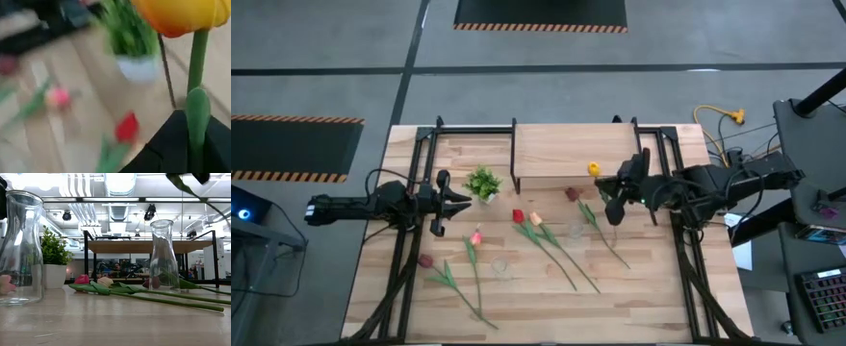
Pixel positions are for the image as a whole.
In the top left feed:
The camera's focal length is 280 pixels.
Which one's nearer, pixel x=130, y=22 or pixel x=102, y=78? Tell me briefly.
That would be pixel x=130, y=22.

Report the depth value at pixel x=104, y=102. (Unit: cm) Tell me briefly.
Pixel x=104, y=102 sits about 52.5 centimetres away.

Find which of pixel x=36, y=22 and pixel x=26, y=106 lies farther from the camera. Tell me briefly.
Probably pixel x=36, y=22.

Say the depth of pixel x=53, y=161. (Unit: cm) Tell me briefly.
Looks like 47.3 centimetres.

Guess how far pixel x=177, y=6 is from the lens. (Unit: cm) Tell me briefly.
8.3 centimetres, roughly.

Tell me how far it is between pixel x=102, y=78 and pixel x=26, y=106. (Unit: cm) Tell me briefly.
Close to 14.7 centimetres.

